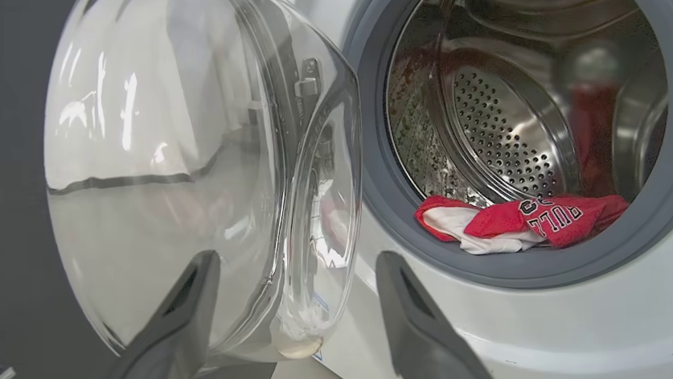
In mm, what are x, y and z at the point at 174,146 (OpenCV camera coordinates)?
(-74, -20, 174)

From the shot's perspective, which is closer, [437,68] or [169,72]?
[169,72]

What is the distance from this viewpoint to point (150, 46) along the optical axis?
168 mm

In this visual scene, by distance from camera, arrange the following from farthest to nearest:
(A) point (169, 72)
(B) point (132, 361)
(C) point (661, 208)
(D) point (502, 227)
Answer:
(D) point (502, 227)
(C) point (661, 208)
(A) point (169, 72)
(B) point (132, 361)

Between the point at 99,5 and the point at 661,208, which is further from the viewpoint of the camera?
the point at 661,208

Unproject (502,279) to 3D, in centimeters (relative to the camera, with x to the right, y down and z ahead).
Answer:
(15.7, 8.6, 39.9)

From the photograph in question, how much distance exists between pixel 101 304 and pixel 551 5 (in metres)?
0.627

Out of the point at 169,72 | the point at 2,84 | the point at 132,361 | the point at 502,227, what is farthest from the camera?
the point at 502,227

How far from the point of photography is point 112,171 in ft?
0.504

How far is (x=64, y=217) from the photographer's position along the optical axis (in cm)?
14.2

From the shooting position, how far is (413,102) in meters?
0.655

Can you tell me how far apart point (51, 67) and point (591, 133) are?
68.4 cm

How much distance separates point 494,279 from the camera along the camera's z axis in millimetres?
405

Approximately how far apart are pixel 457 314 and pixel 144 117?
39.1 cm

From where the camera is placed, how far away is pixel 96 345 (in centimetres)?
15.7

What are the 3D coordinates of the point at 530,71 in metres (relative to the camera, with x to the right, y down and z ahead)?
(0.291, -0.179, 0.642)

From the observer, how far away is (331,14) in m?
0.421

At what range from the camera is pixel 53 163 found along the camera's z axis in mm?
137

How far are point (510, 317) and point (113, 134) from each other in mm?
391

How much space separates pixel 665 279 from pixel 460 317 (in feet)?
0.613

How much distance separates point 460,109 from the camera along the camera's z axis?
28.43 inches

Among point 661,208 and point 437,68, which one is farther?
point 437,68

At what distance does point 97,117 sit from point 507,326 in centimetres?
40.6
